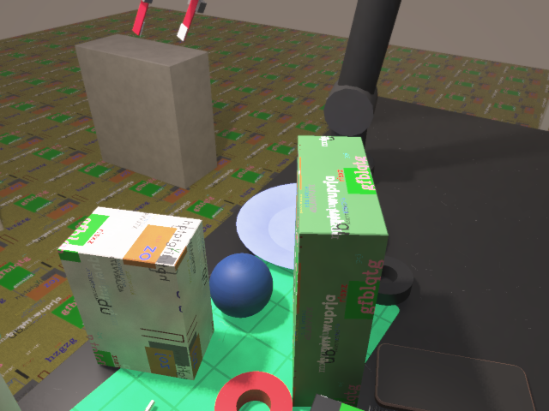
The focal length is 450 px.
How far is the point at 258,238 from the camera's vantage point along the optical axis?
2.039ft

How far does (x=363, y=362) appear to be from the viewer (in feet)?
1.26

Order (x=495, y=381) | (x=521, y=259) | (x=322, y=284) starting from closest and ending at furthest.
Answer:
(x=322, y=284) < (x=495, y=381) < (x=521, y=259)

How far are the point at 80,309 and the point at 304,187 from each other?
9.47 inches

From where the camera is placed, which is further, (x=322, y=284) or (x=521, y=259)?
(x=521, y=259)

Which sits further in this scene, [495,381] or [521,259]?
[521,259]

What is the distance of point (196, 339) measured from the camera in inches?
17.39

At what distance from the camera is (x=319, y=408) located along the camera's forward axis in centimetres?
34.3

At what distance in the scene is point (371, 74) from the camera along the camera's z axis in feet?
2.16

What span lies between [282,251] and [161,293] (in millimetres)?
243

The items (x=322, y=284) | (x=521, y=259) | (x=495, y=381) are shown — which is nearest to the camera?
(x=322, y=284)

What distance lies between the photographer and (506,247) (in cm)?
62.5

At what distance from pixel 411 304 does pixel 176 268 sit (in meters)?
0.31

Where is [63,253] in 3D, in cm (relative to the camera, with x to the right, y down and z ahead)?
(-17.5, 4.1, 38.4)

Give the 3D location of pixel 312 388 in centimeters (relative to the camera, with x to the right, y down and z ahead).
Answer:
(3.5, 16.8, 40.9)

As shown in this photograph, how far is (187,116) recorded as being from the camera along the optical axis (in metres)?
2.13

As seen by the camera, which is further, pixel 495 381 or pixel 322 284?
pixel 495 381

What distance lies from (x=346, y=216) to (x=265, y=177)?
2.07 metres

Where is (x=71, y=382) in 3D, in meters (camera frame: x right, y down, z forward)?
(-0.201, 0.176, 0.455)

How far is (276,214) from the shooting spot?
2.234ft

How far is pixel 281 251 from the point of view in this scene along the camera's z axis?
60.4 cm

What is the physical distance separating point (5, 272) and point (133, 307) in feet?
5.47

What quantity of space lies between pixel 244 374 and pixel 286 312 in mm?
107
